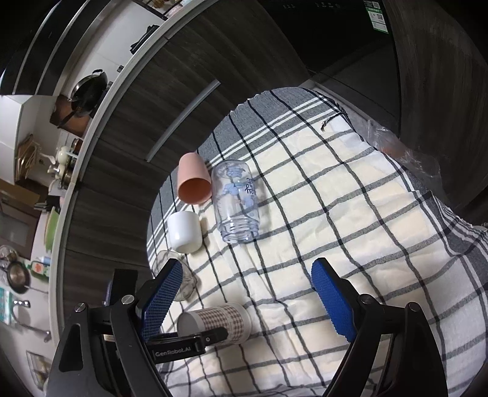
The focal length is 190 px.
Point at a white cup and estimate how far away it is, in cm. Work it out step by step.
Position in the image: (183, 223)
Edge pixels: (181, 211), (188, 253)
Apparent span = √((188 - 181)² + (253 - 211)²) = 43 px
Actual span ≈ 8.2 cm
Distance from the camera = focal length · actual span / apparent span = 190 · 8.2 / 43 = 36.2 cm
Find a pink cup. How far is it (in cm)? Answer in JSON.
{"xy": [194, 177], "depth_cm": 33.6}
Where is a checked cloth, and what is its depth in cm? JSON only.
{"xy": [332, 197], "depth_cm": 23.6}
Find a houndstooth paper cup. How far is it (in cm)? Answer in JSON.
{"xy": [231, 316], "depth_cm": 23.5}
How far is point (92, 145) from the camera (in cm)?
70.6
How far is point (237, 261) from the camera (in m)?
0.300
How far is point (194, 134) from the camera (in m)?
0.935
